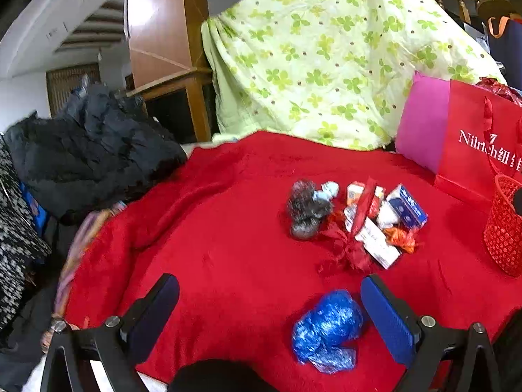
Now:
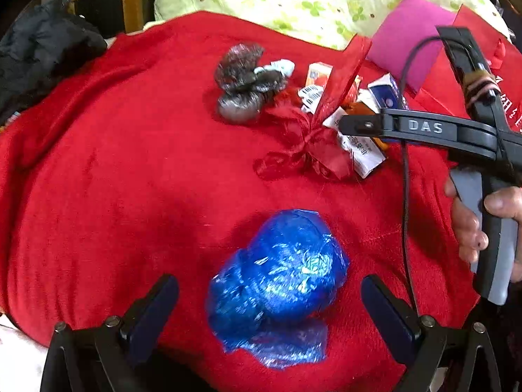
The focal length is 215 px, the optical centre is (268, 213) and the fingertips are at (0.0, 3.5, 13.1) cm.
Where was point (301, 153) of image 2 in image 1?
[343, 259]
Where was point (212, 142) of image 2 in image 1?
[289, 253]
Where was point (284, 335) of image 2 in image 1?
[331, 350]
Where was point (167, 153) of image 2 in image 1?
[261, 259]
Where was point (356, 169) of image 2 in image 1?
[380, 262]
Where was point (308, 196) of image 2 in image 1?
[347, 284]
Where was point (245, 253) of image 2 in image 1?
[312, 311]
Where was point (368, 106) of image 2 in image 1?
[388, 213]
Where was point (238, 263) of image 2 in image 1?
[309, 315]
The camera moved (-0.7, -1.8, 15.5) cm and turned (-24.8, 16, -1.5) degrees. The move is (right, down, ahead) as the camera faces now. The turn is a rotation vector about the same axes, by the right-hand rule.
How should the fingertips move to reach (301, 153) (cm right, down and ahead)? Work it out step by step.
In image 1: (343, 259)
Lens distortion: too large to triangulate
Depth ≈ 21.0 cm
Right of the camera ≈ 3.3 cm
Down from the camera ≈ -6.1 cm
From the fingertips = (right, down, depth) - fingertips = (3.3, -6.1, 21.0) - (0.0, 3.5, 13.1) = (3.3, -9.6, 7.9) cm
Would closing now pinch that exact spot? no
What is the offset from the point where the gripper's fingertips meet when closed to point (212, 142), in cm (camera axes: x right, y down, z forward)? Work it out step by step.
In image 1: (289, 253)
Lens distortion: too large to triangulate
Depth ≈ 22.5 cm
Right of the camera ≈ -6.3 cm
Down from the camera ≈ -8.0 cm
From the fingertips = (right, down, depth) - fingertips = (-6.3, -8.0, 22.5) - (0.0, 3.5, 13.1) = (-6.3, -11.5, 9.4) cm
Would closing now pinch that exact spot? no
